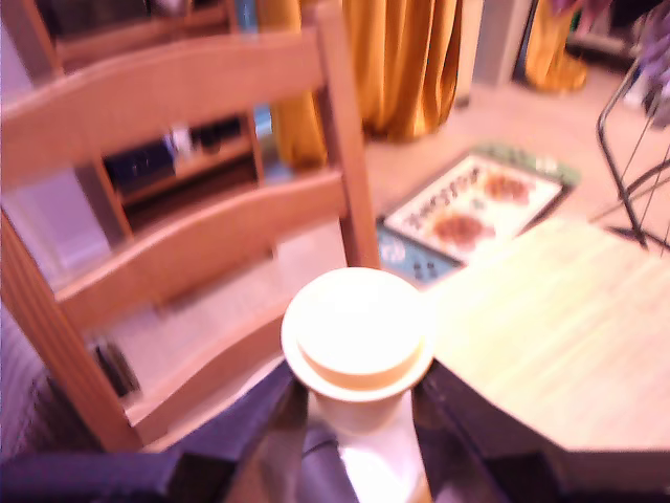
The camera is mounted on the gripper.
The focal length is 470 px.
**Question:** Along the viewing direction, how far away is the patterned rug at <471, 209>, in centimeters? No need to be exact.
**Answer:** 160 cm

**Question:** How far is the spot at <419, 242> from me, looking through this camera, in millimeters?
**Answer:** 1488 mm

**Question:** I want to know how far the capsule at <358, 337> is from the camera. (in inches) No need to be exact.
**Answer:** 4 in

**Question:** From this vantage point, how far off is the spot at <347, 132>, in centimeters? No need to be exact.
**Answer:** 44 cm

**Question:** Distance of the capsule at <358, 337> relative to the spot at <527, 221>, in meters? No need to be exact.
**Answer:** 1.56 m

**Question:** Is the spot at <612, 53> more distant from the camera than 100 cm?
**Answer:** yep

